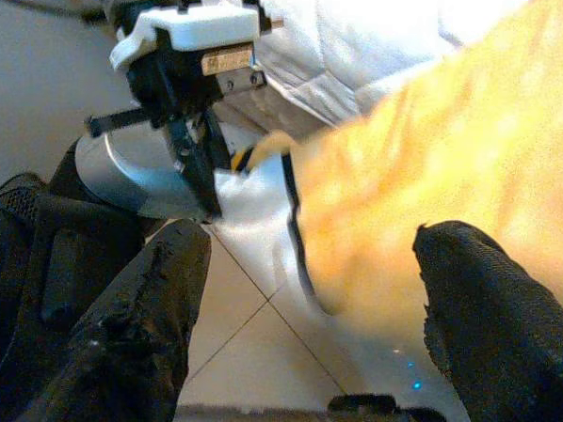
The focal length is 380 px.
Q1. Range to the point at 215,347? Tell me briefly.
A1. From where the picture was taken, the point at 215,347 is about 894 mm away.

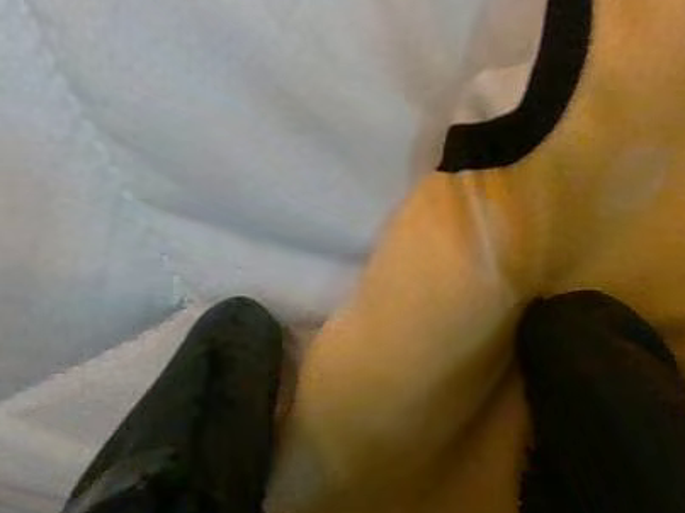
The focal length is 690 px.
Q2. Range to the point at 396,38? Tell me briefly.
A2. From where the picture was taken, the point at 396,38 is about 79 mm away.

